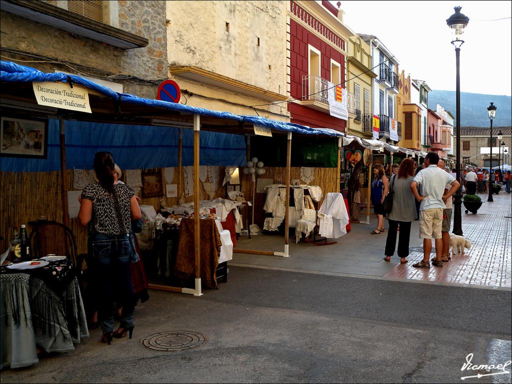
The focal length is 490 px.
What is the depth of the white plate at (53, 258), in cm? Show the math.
Opposite edges: (39, 258), (66, 256)
Real size ≈ 27.4 cm
Size in the image = √((66 - 39)² + (258 - 256)²) = 27 px
Distance = focal length × real size / size in the image = 490 × 27.4 / 27 = 497.3 cm
